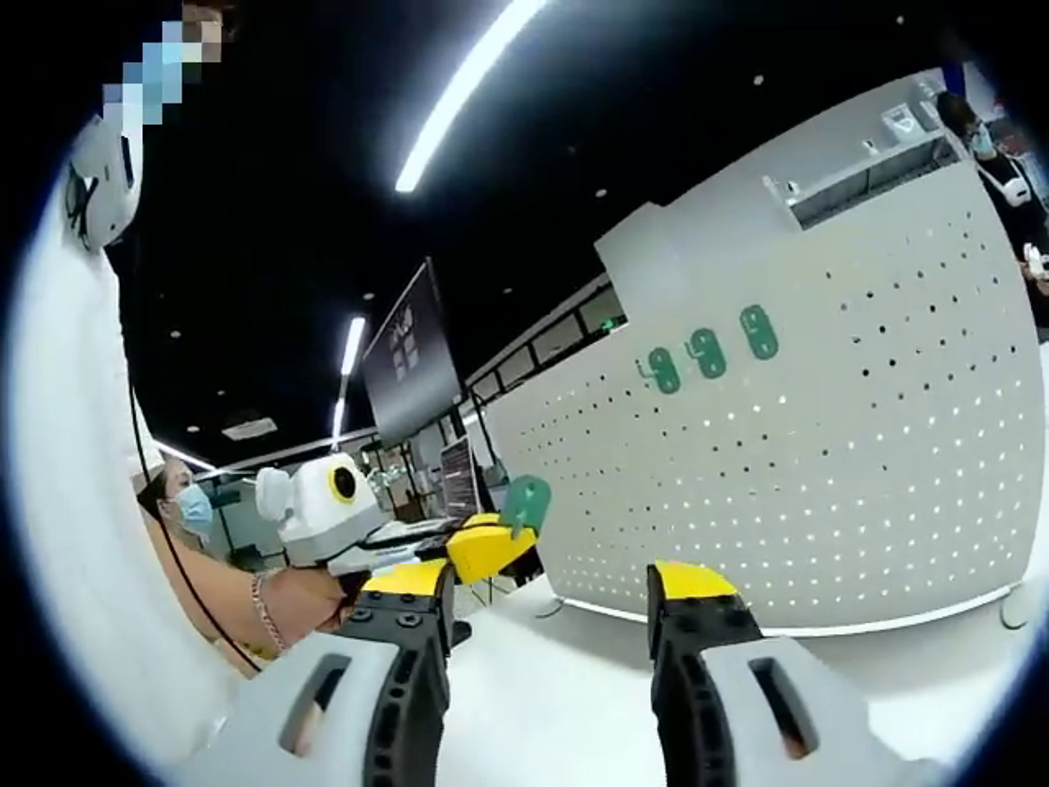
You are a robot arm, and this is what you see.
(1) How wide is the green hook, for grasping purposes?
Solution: Close to 25mm.
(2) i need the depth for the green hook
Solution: It's 186mm away.
